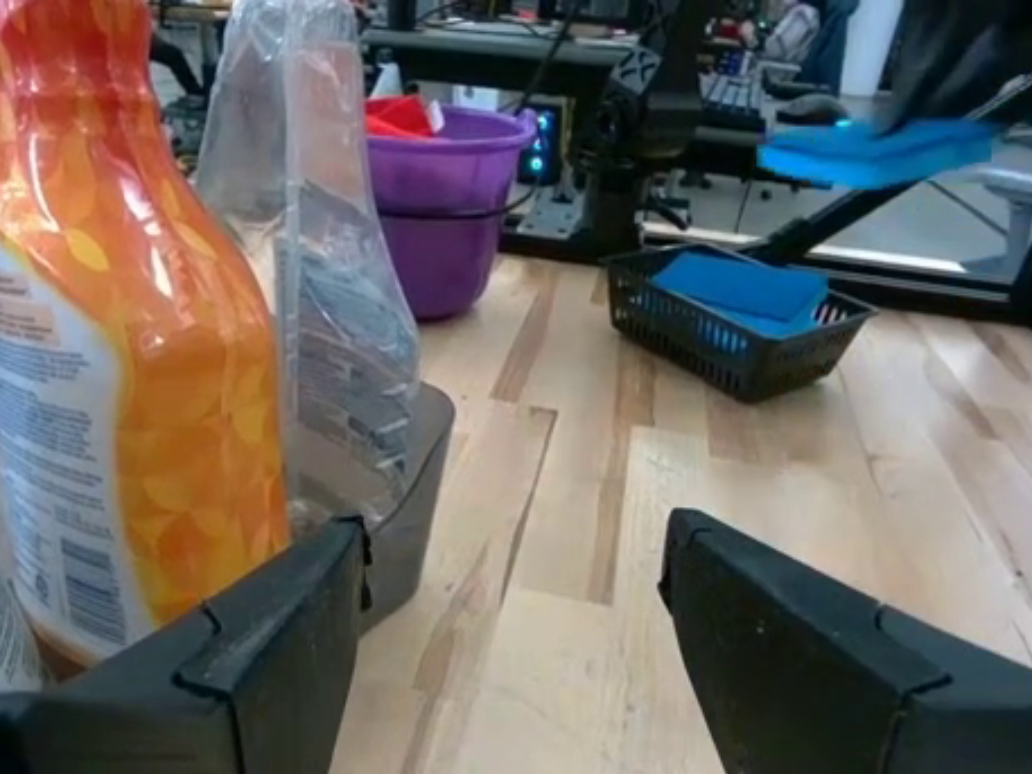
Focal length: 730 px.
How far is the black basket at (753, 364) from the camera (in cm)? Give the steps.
Real span ≈ 16.0 cm
Edges: (608, 281), (833, 362)
Span in pixels = sqrt((833 - 608)^2 + (362 - 281)^2) = 239 px
Distance from the camera = focal length * real span / span in pixels = 730 * 16.0 / 239 = 48.9 cm
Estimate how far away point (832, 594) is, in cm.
7.7
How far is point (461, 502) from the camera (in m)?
0.358
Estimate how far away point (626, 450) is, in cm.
40.9
